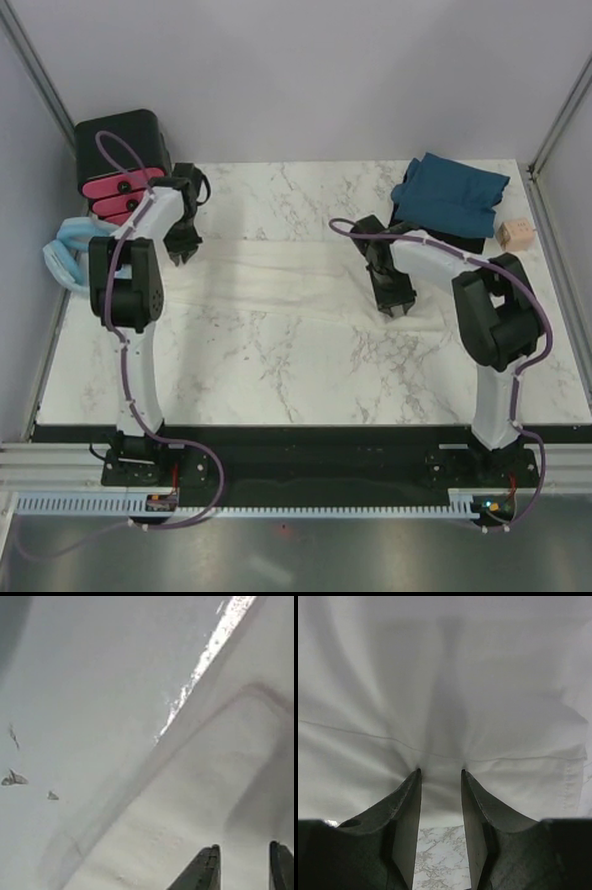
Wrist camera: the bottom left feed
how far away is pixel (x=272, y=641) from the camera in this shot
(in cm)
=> 13.6 centimeters
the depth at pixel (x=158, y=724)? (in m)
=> 0.160 meters
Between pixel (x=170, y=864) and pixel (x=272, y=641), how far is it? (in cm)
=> 8.8 centimeters
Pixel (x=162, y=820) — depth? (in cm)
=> 17.5 centimeters
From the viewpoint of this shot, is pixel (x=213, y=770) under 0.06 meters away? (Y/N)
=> N
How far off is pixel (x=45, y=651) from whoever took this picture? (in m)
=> 0.165 meters
